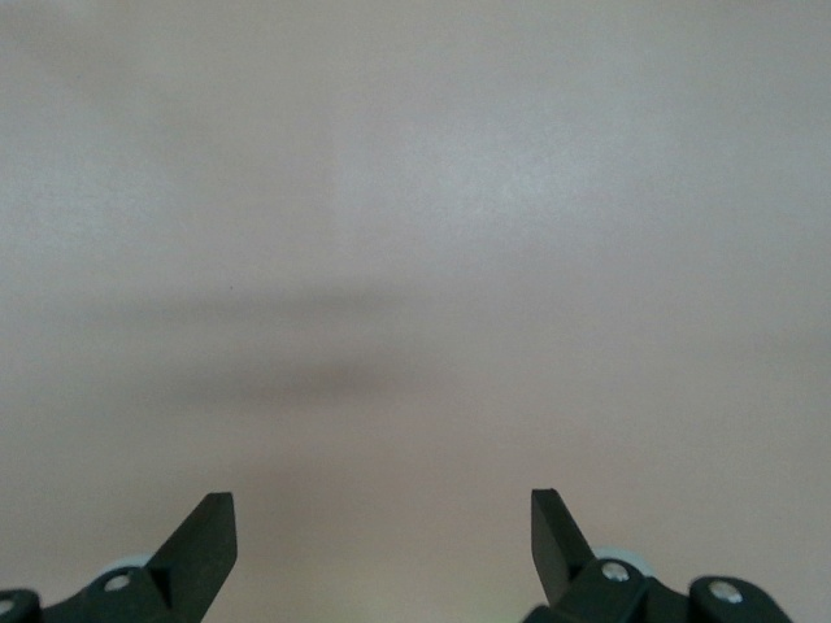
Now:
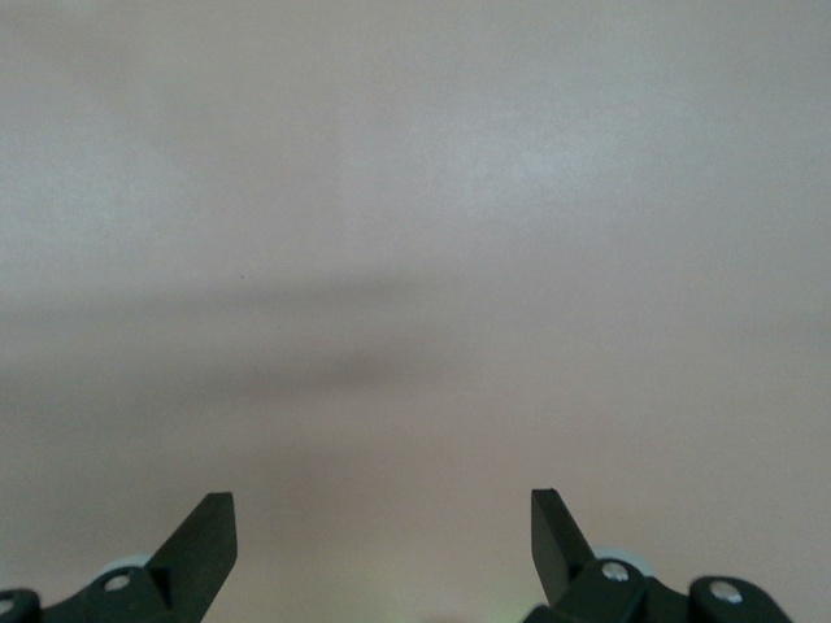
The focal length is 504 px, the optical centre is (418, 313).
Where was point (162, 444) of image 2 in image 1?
[142, 455]
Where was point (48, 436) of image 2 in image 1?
[21, 446]
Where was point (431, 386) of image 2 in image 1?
[418, 400]
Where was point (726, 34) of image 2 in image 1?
[706, 69]
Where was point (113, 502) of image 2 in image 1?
[88, 515]
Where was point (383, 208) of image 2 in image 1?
[375, 223]
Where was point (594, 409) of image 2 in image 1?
[576, 425]
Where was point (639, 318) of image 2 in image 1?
[621, 337]
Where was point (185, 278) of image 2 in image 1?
[172, 287]
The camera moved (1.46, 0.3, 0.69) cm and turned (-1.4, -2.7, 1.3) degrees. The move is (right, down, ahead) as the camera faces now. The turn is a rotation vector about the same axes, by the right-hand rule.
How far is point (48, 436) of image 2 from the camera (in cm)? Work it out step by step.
In image 1: (21, 446)
Lens distortion: small
With the camera's turn undone = (21, 446) rotated by (1.4, 2.7, -1.3) degrees = (63, 437)
Parallax in x = 63 - 48 = 15 px
Pixels from centre = 63 - 418 = -355 px
Depth = (focal length · move right - pixels from centre · move ahead) / parallax = (504 · 1.46 - (-355) · 0.69) / 15 = (735.84 - (-244.95)) / 15 = 980.79 / 15 = 65.4 cm
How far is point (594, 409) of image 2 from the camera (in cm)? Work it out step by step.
In image 1: (576, 425)
Lens distortion: small
With the camera's turn undone = (576, 425) rotated by (1.4, 2.7, -1.3) degrees = (604, 410)
Parallax in x = 604 - 594 = 10 px
Pixels from centre = 604 - 418 = 186 px
Depth = (focal length · move right - pixels from centre · move ahead) / parallax = (504 · 1.46 - 186 · 0.69) / 10 = (735.84 - 128.34) / 10 = 607.5 / 10 = 60.8 cm
